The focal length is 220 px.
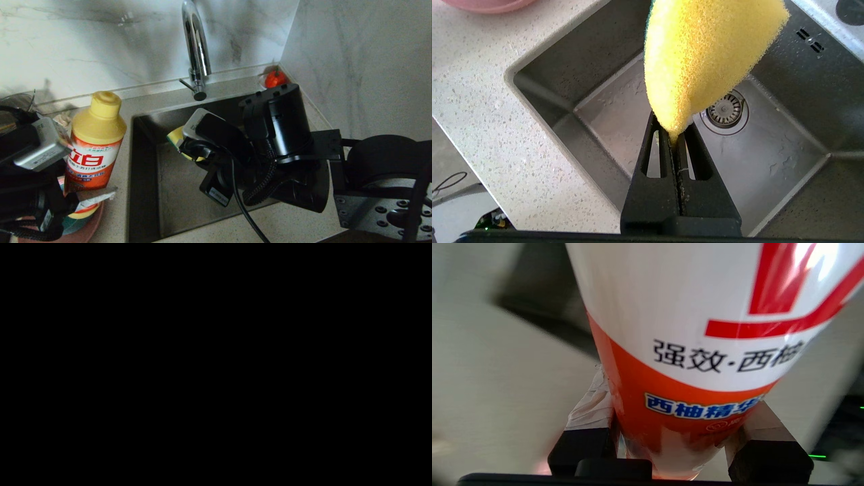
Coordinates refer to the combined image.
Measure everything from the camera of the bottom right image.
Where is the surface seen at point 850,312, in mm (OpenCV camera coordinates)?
(267, -71, 286)

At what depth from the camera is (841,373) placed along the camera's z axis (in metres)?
0.291

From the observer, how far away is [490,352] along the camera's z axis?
0.336 meters

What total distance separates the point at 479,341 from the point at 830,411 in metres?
0.524

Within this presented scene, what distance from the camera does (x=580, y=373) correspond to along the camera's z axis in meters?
0.321

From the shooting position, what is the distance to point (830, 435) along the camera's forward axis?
0.294 m

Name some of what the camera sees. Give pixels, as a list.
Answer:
- orange dish-soap bottle [688, 327]

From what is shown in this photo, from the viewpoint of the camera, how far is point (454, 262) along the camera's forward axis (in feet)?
1.139

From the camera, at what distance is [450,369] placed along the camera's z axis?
342mm

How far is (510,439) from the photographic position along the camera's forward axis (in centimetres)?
32.6

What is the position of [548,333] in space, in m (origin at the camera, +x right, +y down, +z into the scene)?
(-0.151, -0.050, 0.331)

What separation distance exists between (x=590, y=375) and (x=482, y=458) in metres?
0.209

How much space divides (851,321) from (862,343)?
3.3cm

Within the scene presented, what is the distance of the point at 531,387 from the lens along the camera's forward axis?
0.327 metres

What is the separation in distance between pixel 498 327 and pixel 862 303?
1.689ft
